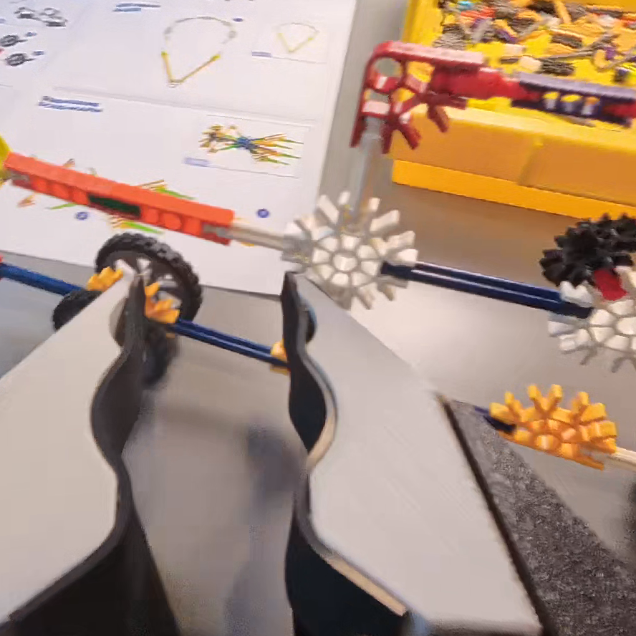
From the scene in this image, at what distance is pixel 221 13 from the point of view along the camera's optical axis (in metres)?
0.438

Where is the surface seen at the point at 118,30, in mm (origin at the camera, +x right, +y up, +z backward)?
(-150, 208, -406)

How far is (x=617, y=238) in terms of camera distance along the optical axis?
0.156m

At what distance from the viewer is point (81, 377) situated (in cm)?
9.3

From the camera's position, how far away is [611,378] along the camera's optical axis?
9.96 inches

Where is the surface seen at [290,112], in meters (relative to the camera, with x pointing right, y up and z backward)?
(-0.023, 0.124, -0.358)

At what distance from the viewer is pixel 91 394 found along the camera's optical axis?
8.9cm

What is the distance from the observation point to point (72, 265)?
0.251m

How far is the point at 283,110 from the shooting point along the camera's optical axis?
357 millimetres

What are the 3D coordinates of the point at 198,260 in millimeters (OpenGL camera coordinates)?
(-60, 27, -265)

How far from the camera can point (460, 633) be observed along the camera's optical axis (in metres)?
0.064

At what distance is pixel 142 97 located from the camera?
352mm
